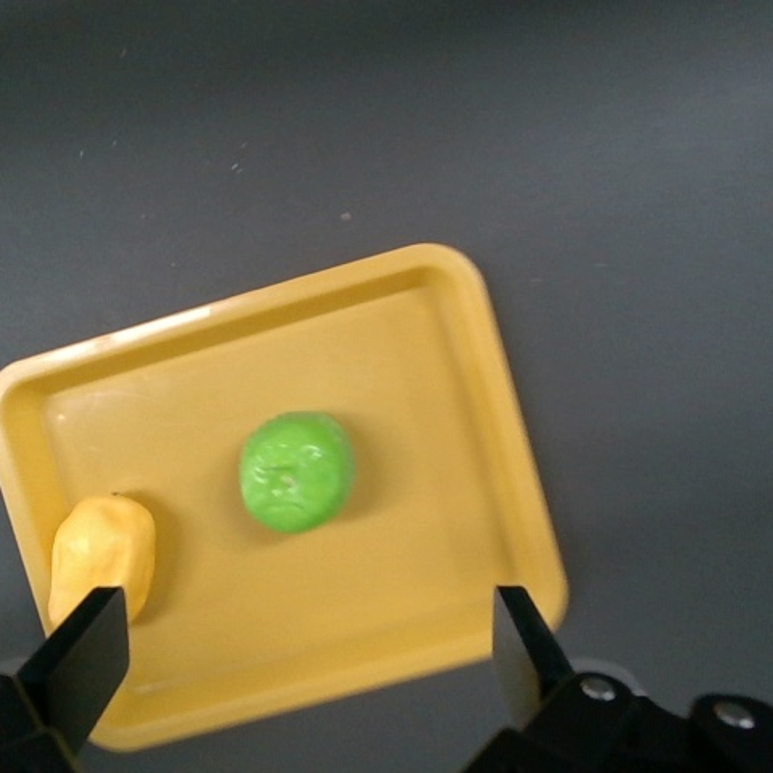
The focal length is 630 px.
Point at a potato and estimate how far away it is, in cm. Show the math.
Pixel: (105, 558)
Opposite edges: (50, 561), (154, 567)
Apparent size = sqrt((154 - 50)**2 + (567 - 561)**2) = 104 px
True size ~ 6.0 cm
Distance = focal length * true size / apparent size = 630 * 6.0 / 104 = 36.3 cm
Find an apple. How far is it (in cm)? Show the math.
Pixel: (298, 471)
Opposite edges: (297, 413), (297, 532)
Apparent size = 532 - 413 = 119 px
True size ~ 7.2 cm
Distance = focal length * true size / apparent size = 630 * 7.2 / 119 = 38.1 cm
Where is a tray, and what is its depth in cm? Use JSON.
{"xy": [448, 549], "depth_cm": 42.0}
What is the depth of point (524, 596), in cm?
14.2
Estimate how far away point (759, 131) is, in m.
0.412
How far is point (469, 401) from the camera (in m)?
0.415
